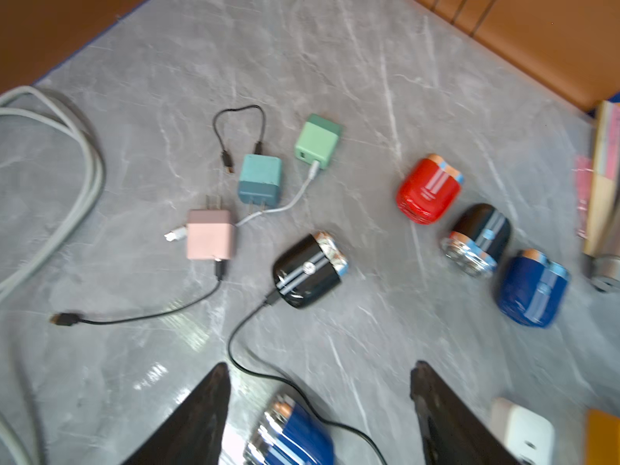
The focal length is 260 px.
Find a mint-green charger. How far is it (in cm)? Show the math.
Position in the image: (317, 140)
Edge pixels: (299, 134), (334, 149)
Apparent size = sqrt((334 - 299)^2 + (149 - 134)^2) = 38 px
Physical size ≈ 4.2 cm
Depth = focal length * physical size / apparent size = 260 * 4.2 / 38 = 28.7 cm
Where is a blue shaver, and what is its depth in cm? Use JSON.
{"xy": [292, 436], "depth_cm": 20.8}
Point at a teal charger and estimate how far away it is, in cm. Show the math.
Position in the image: (260, 181)
Edge pixels: (257, 204), (265, 156)
Apparent size = sqrt((265 - 257)^2 + (204 - 156)^2) = 49 px
Physical size ≈ 4.9 cm
Depth = focal length * physical size / apparent size = 260 * 4.9 / 49 = 26.0 cm
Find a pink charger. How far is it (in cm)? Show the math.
Position in the image: (211, 235)
Edge pixels: (187, 234), (234, 235)
Apparent size = sqrt((234 - 187)^2 + (235 - 234)^2) = 47 px
Physical size ≈ 4.3 cm
Depth = focal length * physical size / apparent size = 260 * 4.3 / 47 = 23.8 cm
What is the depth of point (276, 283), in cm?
24.3
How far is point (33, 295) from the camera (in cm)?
24.9
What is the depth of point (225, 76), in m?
0.33
